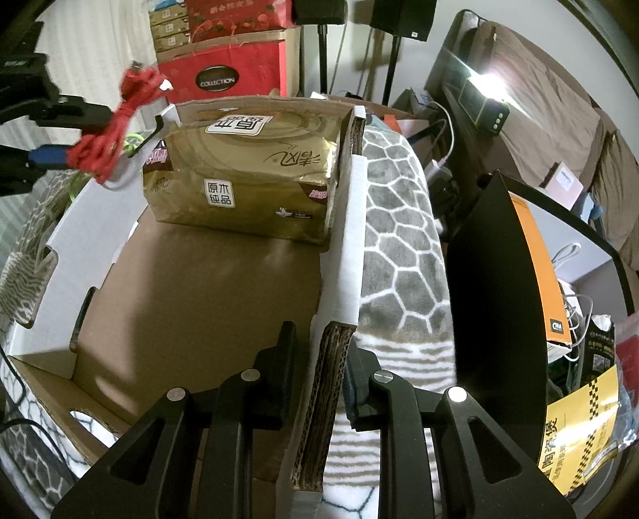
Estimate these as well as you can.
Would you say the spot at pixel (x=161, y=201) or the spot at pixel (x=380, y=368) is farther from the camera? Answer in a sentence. My answer is the spot at pixel (x=161, y=201).
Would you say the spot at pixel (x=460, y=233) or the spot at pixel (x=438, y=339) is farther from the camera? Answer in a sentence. My answer is the spot at pixel (x=460, y=233).
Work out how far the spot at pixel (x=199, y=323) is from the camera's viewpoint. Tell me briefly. 13.1 centimeters from the camera.
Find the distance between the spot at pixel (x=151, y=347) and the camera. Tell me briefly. Maybe 12.0 centimeters.
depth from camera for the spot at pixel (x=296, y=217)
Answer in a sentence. I'd estimate 14.3 centimeters.
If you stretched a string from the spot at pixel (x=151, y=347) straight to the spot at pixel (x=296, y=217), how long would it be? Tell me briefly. About 12.0 centimeters.
